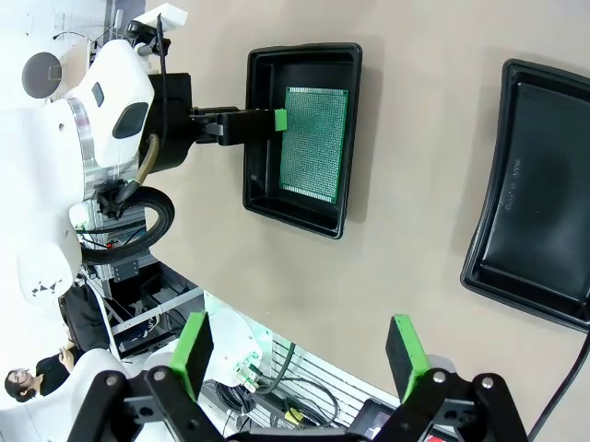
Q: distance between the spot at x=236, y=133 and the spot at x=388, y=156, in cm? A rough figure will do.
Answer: 14 cm
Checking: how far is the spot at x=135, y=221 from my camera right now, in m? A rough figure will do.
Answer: 1.56 m
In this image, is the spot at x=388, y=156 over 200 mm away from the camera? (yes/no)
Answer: Yes
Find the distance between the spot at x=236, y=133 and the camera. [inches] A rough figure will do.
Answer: 11 in
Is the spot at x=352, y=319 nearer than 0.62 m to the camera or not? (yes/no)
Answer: Yes
